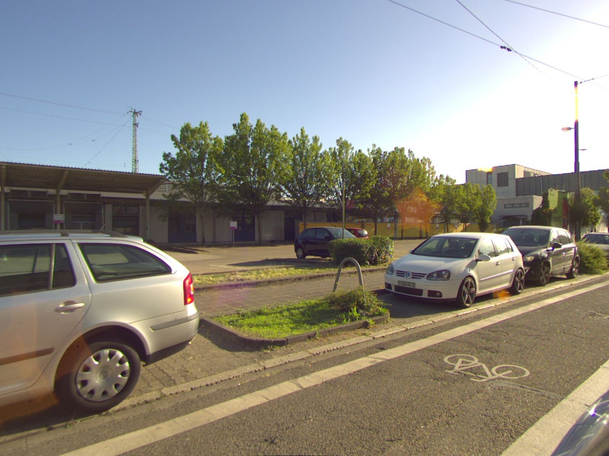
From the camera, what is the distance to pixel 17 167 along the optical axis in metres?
21.7

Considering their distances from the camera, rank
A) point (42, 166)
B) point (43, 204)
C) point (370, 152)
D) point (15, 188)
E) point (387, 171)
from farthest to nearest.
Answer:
point (370, 152)
point (387, 171)
point (15, 188)
point (43, 204)
point (42, 166)

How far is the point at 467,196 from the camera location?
54.1 meters

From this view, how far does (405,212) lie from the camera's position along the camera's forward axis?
43.9 metres

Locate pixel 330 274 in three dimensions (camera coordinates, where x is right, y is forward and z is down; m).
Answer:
(0.71, 10.50, 1.23)

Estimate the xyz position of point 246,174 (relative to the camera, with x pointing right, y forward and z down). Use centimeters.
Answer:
(-472, 3060, -423)

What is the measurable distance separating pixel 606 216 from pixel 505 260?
87.5ft

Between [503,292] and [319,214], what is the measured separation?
32519 millimetres

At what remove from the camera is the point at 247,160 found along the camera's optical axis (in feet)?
94.5

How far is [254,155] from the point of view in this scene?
2954 cm

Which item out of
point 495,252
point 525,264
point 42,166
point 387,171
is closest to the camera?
point 495,252

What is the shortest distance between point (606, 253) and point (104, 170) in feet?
86.6

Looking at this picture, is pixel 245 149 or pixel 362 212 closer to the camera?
pixel 245 149

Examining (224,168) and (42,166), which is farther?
(224,168)

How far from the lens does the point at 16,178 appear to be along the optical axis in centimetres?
2323

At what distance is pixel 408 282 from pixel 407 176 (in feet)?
110

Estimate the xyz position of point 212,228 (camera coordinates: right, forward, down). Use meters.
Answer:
(-8.17, 33.22, 0.09)

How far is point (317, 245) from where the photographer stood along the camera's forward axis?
53.9 feet

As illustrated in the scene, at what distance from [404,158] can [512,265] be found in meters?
32.7

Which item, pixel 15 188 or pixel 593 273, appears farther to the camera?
pixel 15 188

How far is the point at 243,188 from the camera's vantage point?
32139 mm

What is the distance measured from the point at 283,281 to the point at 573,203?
22.6 meters

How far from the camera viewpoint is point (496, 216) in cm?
6755
